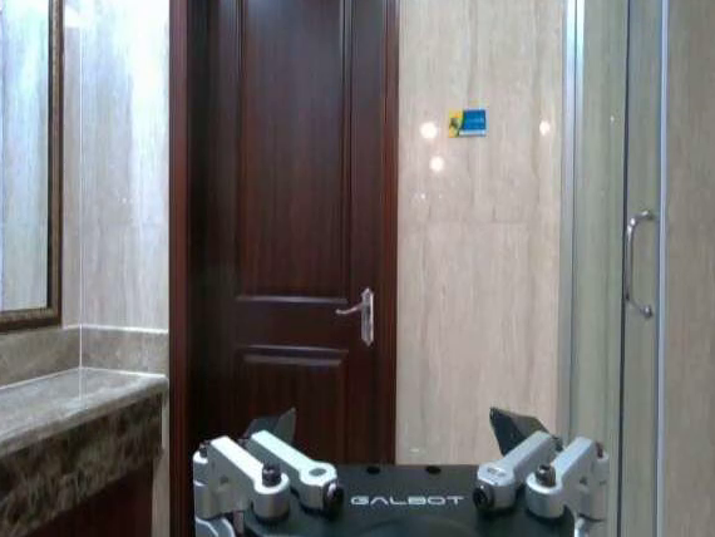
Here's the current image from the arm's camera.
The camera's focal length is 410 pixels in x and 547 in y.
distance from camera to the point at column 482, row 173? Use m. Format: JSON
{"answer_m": 1.30}
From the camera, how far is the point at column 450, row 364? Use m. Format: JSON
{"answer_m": 1.30}
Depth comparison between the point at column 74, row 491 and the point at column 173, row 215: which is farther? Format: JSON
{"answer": "point at column 173, row 215"}
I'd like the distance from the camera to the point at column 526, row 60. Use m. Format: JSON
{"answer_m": 1.29}
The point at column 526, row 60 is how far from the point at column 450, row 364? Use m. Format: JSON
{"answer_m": 0.76}
